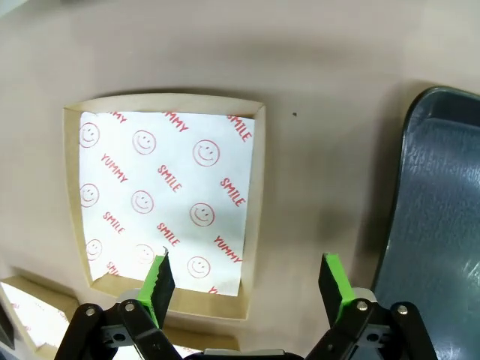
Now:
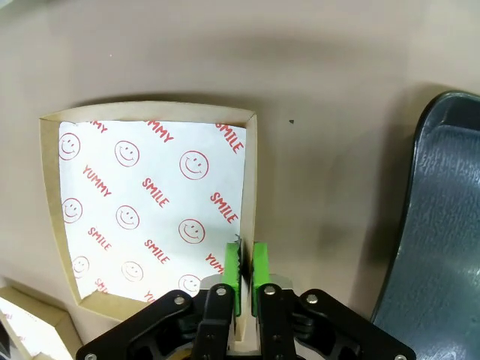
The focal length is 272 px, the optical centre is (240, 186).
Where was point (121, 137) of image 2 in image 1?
[140, 127]
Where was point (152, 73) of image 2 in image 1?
[169, 70]
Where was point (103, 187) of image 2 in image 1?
[119, 174]
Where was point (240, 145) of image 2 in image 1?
[248, 134]
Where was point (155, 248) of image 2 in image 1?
[167, 231]
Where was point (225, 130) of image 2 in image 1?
[235, 121]
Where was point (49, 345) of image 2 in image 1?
[54, 334]
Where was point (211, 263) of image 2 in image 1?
[219, 245]
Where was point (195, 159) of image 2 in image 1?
[207, 147]
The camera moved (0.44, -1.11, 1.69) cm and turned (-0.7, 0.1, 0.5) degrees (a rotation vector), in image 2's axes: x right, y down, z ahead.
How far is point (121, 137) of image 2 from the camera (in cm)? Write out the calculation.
Same point in image 1: (140, 127)
Lens distortion: too large to triangulate
Depth by eye: about 15.4 cm
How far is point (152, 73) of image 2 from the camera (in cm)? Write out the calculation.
Same point in image 1: (169, 70)
Lens distortion: too large to triangulate
Depth by eye: about 14.6 cm
